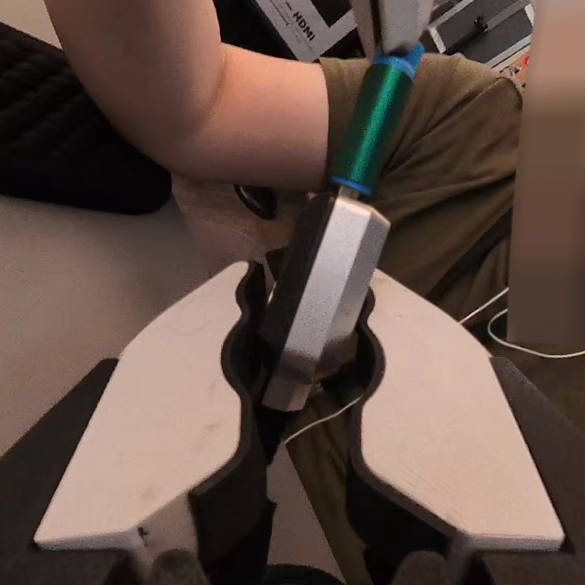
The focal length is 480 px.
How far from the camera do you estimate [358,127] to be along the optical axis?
9.9 centimetres

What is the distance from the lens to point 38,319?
0.827 feet

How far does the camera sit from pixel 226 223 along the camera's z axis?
0.48 metres

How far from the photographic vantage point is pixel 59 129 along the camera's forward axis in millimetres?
308

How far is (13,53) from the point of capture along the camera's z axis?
309 mm

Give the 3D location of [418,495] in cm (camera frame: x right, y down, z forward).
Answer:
(1.8, 2.9, 6.7)

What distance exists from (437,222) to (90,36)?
0.28 m

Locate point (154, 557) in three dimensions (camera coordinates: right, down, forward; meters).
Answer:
(-0.018, 0.035, 0.063)

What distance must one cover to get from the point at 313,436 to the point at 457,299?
0.17m

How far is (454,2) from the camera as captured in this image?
62.47 inches

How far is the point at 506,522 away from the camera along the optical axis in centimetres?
6.3

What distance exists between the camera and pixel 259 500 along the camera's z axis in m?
0.08

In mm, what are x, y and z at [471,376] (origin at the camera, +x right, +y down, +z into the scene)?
(33, 16, 87)

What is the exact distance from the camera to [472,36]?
152.1cm
